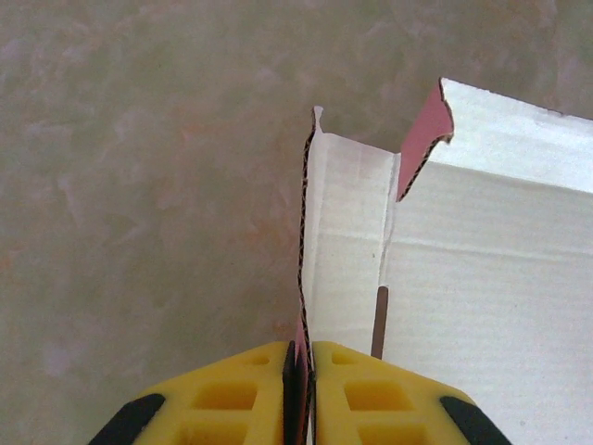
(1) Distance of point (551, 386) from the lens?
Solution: 173 mm
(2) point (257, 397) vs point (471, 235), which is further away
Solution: point (471, 235)
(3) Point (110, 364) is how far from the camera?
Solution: 173 mm
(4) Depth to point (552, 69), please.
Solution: 214 mm
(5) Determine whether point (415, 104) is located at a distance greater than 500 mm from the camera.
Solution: no
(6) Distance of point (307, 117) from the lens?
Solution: 201 mm
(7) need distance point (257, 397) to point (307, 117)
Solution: 163 mm
